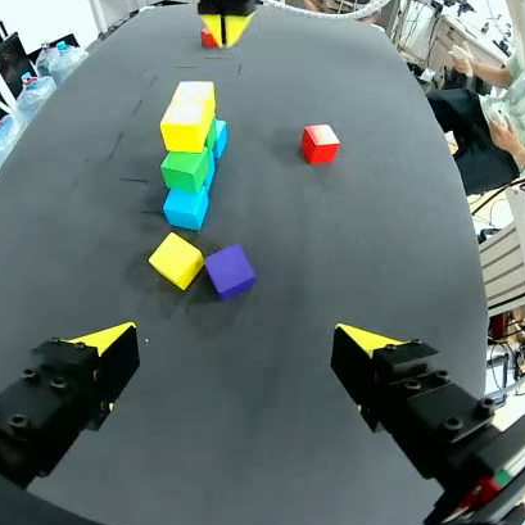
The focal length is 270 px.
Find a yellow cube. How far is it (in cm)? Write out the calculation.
Pixel: (177, 261)
Edge pixels: (165, 277), (189, 244)
Apparent size = sqrt((189 - 165)^2 + (277 - 244)^2) = 41 px
Actual size: about 3.2 cm
Depth = focal length * actual size / apparent size = 270 * 3.2 / 41 = 21.1 cm
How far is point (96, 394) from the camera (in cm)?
6.5
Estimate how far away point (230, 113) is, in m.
0.319
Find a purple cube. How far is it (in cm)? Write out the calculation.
Pixel: (231, 274)
Edge pixels: (211, 280), (249, 262)
Apparent size = sqrt((249 - 211)^2 + (280 - 262)^2) = 42 px
Actual size: about 3.1 cm
Depth = focal length * actual size / apparent size = 270 * 3.1 / 42 = 19.9 cm
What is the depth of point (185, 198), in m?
0.226
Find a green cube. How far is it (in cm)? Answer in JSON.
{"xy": [186, 171], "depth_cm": 20.4}
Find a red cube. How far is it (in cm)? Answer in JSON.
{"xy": [320, 143], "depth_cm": 25.5}
